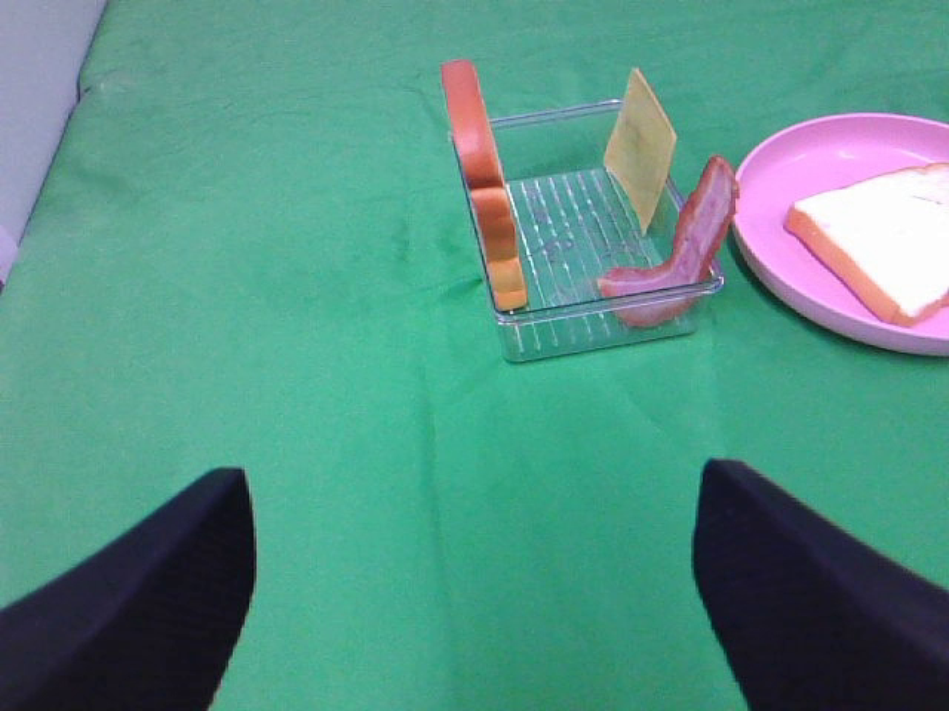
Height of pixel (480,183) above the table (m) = 0.105
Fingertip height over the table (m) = 0.247
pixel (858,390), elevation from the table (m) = 0.000
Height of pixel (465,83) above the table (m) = 0.136
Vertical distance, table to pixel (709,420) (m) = 0.000
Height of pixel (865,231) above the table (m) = 0.034
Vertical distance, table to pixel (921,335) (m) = 0.029
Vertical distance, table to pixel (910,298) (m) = 0.034
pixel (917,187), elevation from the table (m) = 0.028
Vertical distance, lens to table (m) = 0.360
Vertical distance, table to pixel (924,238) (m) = 0.039
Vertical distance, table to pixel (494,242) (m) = 0.063
